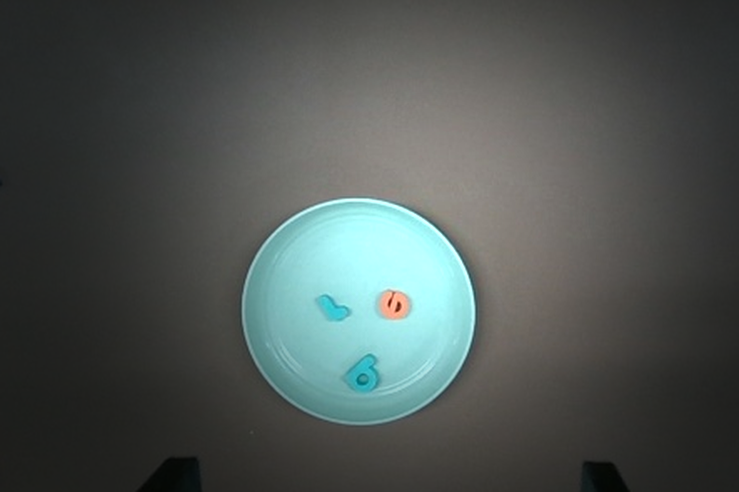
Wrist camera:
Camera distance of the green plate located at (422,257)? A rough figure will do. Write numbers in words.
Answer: Twenty-two inches
